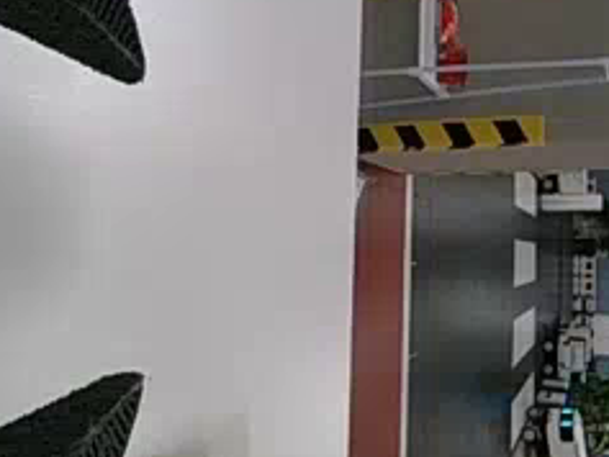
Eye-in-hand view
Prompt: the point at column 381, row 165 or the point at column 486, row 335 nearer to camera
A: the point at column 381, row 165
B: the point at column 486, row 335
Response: A

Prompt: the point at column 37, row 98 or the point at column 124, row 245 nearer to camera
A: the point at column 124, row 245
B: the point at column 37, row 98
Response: B

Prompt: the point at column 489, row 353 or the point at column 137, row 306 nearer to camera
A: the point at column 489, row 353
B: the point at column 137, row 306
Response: B

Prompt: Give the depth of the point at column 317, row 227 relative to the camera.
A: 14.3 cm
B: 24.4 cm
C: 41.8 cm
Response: C

